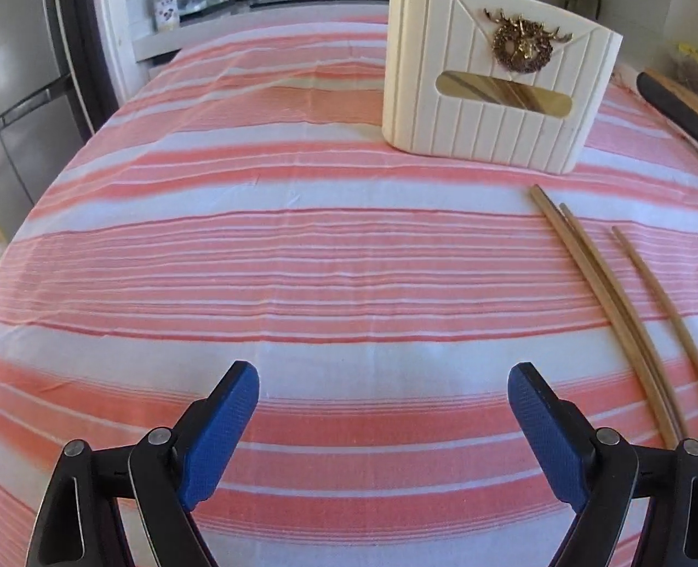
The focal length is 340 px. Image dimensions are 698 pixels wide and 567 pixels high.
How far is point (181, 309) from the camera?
15.2 centimetres

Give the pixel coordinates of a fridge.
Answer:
[6, 75]

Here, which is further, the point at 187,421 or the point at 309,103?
the point at 309,103

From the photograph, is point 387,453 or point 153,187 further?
point 153,187

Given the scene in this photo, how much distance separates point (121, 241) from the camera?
0.597 ft

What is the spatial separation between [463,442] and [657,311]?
0.147 metres

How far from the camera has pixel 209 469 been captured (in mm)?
74

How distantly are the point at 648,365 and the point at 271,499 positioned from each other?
183 millimetres

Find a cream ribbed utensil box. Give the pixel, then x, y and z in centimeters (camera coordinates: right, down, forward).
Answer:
(499, 86), at (9.3, -12.5, 17.2)

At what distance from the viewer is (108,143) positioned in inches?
10.85

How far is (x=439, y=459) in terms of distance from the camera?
4.30 inches

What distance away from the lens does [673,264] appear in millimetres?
159

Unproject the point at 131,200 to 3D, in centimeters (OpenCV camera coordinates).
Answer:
(-16.0, -5.8, 20.5)

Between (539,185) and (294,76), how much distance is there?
0.283 metres

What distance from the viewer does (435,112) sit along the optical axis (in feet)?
0.642

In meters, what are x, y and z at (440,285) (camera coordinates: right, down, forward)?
(0.043, 0.001, 0.156)

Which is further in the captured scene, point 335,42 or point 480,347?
point 335,42

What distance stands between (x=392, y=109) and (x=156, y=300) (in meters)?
0.188

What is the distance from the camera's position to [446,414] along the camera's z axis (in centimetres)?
12.0
